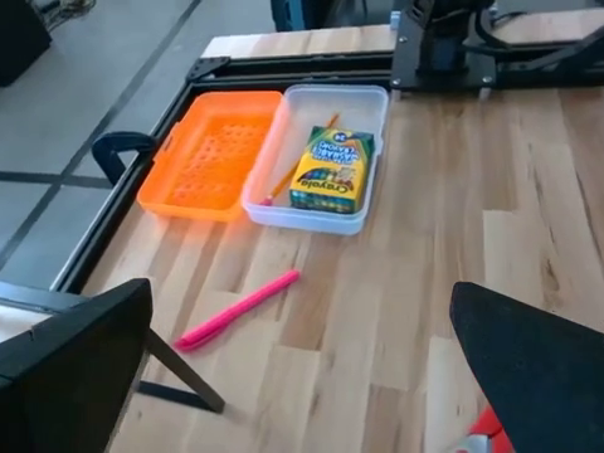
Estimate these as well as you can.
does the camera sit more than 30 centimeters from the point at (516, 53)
yes
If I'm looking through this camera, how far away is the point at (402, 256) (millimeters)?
406 millimeters
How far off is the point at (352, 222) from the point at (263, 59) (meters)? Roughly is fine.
0.39 meters
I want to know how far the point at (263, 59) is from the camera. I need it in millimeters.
666 millimeters
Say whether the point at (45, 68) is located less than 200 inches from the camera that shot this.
yes
